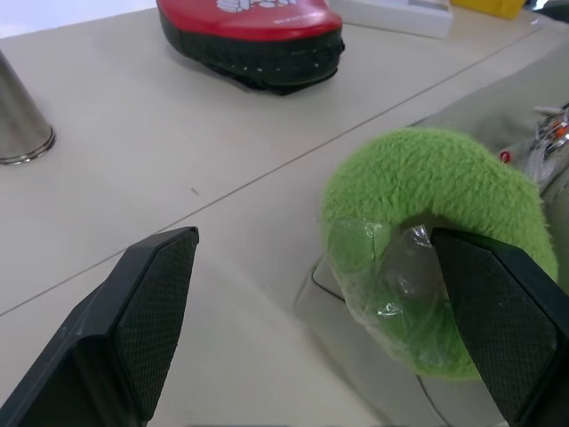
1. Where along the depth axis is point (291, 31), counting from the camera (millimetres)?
That's 340 mm.
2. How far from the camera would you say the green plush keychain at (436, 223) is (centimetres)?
9.8 cm from the camera.
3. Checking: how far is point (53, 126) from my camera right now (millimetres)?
Roughly 335 mm.
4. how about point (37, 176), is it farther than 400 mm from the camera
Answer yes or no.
no
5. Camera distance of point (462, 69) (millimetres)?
It's 475 mm away.
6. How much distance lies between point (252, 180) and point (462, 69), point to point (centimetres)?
Roughly 36.1 cm in a straight line.
